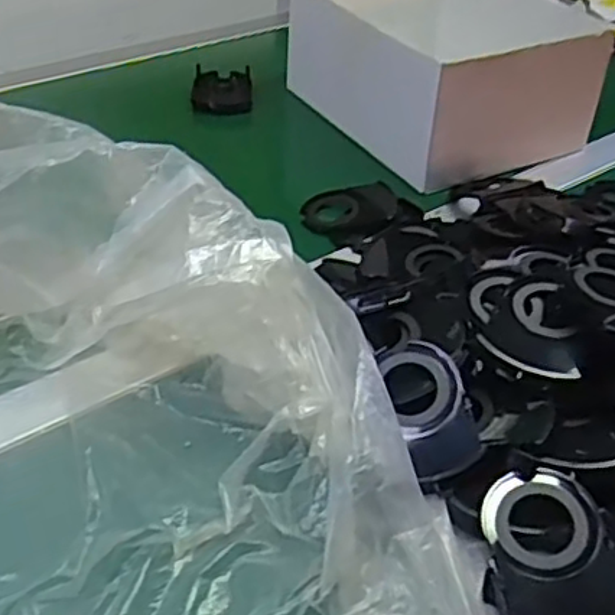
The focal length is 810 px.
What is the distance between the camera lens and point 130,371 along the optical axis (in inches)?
19.23

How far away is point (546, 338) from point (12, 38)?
962 mm

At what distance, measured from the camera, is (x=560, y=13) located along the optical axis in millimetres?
715

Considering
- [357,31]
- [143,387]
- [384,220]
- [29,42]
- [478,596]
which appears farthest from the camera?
[29,42]

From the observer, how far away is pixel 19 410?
18.36 inches

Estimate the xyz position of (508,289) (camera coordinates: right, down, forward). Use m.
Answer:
(0.116, -0.011, 0.468)

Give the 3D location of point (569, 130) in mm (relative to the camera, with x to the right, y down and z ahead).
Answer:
(234, -158, 721)

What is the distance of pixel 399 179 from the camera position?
0.71m

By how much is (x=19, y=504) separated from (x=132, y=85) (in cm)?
46.9

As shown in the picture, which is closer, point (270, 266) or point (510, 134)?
point (270, 266)

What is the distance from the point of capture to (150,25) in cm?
122.9

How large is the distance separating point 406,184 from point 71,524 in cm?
41.2

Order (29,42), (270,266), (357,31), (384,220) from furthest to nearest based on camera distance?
(29,42) > (357,31) > (384,220) > (270,266)

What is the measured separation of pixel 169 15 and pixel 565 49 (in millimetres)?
760

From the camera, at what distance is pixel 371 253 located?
57.5cm

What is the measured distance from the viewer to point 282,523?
1.339 feet

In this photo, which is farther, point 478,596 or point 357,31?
point 357,31

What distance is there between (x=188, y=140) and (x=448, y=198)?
266 millimetres

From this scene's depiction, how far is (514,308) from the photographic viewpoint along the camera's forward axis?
1.518ft

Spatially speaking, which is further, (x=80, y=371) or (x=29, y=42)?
(x=29, y=42)

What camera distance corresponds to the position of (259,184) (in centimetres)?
78.3

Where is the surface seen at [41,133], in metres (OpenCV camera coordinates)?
(-0.153, -0.100, 0.458)

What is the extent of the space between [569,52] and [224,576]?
1.633 feet
